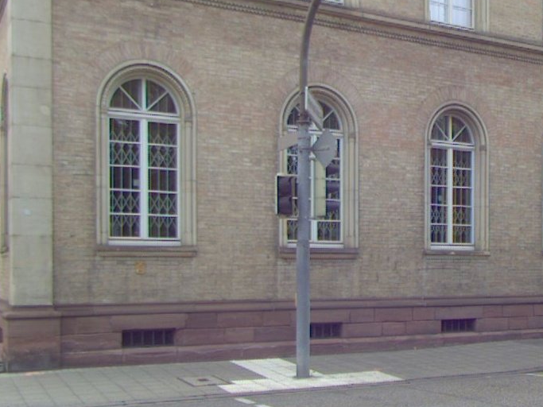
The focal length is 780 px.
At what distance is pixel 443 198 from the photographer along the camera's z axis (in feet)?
50.5

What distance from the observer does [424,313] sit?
14768 mm

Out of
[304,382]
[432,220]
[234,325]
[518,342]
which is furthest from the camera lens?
[432,220]

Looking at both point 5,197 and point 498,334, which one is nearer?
point 5,197

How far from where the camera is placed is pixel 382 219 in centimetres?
1458

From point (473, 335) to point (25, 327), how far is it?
8.13 metres

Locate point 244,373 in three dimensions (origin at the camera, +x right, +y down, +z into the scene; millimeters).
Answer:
(-391, 2429, 11700)

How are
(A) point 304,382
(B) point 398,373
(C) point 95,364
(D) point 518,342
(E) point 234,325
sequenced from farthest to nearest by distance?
(D) point 518,342, (E) point 234,325, (C) point 95,364, (B) point 398,373, (A) point 304,382

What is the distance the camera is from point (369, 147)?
47.8 feet

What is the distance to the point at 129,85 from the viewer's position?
1351 cm

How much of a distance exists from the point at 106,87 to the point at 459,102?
670 cm

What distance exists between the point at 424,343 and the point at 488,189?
11.0 ft

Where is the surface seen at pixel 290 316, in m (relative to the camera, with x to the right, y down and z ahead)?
(0.36, 1.89, 13.67)

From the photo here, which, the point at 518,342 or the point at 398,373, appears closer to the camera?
the point at 398,373

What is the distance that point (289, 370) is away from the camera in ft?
38.8

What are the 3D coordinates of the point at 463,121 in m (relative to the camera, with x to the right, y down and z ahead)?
(3.90, -1.62, 15.61)

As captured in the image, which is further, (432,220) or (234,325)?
(432,220)

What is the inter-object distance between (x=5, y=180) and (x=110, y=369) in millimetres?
3036

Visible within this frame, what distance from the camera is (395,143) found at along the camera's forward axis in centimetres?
1479

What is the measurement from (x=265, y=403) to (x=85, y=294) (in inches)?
172

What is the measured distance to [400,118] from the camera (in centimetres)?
1487

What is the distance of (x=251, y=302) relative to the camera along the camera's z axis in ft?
44.1

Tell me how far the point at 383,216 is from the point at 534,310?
4.10 m
